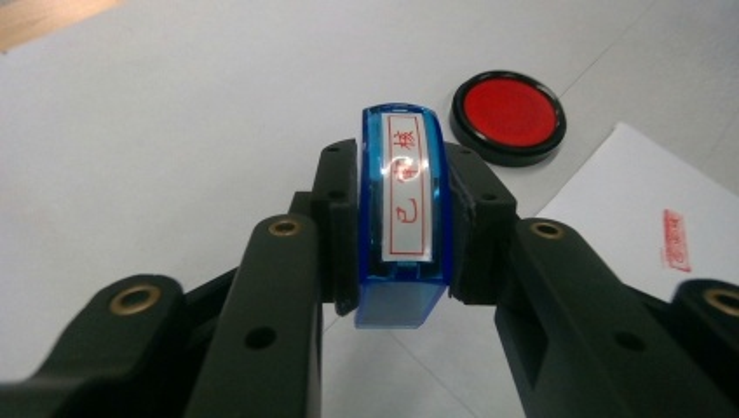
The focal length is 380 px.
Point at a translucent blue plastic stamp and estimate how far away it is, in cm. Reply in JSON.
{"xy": [403, 188], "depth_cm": 9.8}
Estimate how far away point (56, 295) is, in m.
0.174
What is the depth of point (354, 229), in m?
0.088
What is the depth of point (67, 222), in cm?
19.4
